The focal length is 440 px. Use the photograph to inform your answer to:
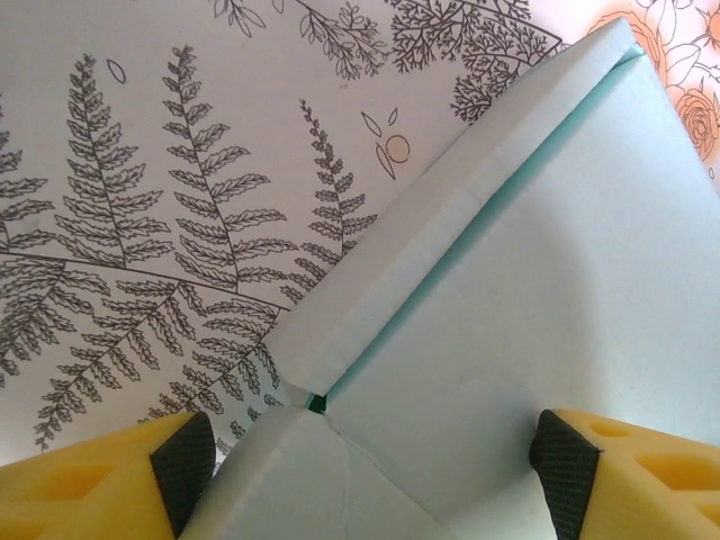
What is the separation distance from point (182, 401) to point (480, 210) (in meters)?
0.080

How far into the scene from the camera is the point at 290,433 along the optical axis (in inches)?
2.89

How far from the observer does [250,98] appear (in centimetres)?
10.4

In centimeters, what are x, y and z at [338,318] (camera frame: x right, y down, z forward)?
(-0.4, 0.8, 7.6)

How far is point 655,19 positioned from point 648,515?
0.165 m

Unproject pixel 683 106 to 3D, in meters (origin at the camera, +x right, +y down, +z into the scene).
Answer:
(0.118, -0.061, 0.160)

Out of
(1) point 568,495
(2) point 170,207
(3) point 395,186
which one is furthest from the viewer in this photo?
(3) point 395,186

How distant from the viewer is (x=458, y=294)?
83mm

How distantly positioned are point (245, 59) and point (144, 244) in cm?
4.9

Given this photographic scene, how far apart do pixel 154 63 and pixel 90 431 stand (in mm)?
83

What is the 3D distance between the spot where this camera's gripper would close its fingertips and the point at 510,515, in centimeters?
3.6

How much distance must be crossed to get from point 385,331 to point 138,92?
0.244 ft

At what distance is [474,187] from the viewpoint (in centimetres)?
8.1

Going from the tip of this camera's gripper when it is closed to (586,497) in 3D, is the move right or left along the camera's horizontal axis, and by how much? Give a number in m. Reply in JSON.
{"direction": "right", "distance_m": 0.036}

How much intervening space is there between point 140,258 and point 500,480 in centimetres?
9.2

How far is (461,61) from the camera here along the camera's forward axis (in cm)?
12.4

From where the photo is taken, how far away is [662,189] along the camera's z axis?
100mm

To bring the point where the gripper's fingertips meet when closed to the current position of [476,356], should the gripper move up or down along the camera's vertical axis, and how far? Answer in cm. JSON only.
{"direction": "up", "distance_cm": 1.8}

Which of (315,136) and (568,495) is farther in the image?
(315,136)

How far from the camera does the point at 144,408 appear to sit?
0.330ft

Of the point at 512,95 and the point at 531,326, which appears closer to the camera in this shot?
the point at 531,326

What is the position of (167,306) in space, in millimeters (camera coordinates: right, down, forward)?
(-45, 8, 101)

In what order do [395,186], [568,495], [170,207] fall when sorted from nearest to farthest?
[568,495] < [170,207] < [395,186]

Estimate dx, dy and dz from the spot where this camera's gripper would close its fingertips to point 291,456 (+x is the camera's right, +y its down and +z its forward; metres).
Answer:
(-0.014, -0.003, -0.021)

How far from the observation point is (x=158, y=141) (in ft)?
0.319

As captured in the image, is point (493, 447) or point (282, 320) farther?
point (282, 320)

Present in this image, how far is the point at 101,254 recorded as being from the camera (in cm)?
9.5
